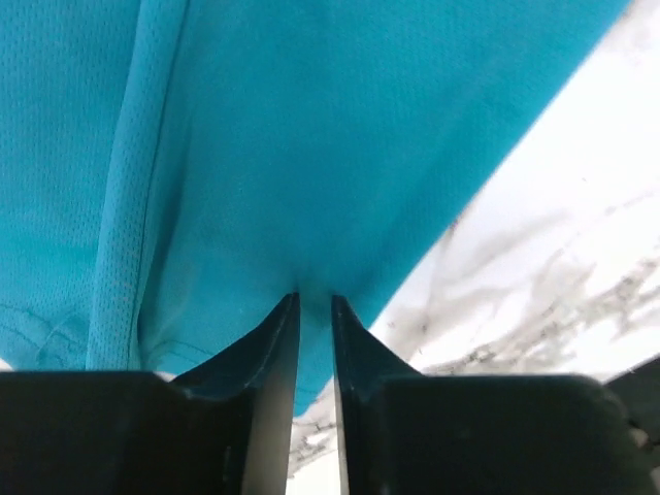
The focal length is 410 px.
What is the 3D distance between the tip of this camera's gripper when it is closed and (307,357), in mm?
30

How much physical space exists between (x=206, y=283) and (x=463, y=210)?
0.297 feet

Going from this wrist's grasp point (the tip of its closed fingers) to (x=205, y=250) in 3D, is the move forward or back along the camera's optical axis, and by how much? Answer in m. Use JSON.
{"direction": "back", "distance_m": 0.022}

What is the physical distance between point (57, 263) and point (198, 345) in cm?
5.7

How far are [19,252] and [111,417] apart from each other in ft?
0.365

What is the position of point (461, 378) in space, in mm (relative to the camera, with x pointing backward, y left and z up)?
(-34, -11, -11)

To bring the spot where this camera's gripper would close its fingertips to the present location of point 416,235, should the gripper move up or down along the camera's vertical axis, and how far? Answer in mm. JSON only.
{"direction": "up", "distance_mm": 24}

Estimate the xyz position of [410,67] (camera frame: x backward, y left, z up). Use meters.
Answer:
(-0.103, -0.020, 0.048)

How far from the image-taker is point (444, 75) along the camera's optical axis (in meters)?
0.105

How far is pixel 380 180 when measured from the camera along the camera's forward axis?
122 millimetres

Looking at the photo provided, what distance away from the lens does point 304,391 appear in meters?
0.179

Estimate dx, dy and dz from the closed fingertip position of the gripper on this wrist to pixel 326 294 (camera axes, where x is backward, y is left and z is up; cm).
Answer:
(0.1, -0.4, 0.3)

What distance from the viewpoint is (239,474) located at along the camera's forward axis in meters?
0.063

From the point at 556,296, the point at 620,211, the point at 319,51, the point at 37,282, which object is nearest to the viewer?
the point at 319,51

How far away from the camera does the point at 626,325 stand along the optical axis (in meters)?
0.182

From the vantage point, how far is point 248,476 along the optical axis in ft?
0.218

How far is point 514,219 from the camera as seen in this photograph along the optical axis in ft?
0.464

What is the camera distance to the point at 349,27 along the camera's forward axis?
97 millimetres

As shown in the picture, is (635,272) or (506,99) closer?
(506,99)

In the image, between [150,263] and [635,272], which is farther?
[635,272]

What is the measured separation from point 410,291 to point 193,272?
82 mm

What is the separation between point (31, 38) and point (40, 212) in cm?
4.3

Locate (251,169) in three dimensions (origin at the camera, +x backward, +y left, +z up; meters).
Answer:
(-0.115, 0.023, 0.024)

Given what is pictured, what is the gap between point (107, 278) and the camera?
10.5 centimetres

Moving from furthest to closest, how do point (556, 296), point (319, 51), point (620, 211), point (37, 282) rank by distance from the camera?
point (556, 296) → point (620, 211) → point (37, 282) → point (319, 51)

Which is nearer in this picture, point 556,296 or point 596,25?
point 596,25

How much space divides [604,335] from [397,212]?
0.425 ft
